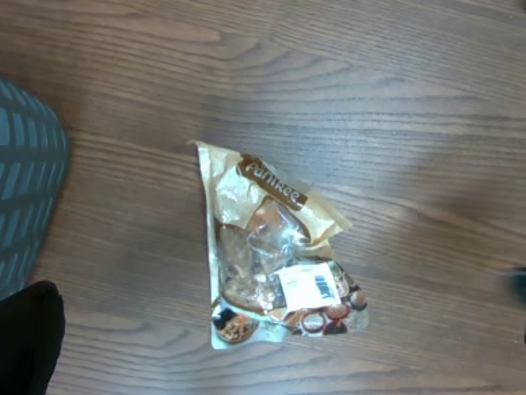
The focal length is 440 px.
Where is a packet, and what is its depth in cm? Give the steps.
Location: (285, 293)
Endpoints: (275, 170), (290, 335)
Span in pixels = sqrt((290 - 275)^2 + (335 - 170)^2) = 166 px
Physical span ≈ 16.1 cm
Distance from the camera = focal length * physical span / span in pixels = 440 * 16.1 / 166 = 42.7 cm
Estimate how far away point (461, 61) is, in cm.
44.9
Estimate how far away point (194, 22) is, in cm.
42.4
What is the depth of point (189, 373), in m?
0.417
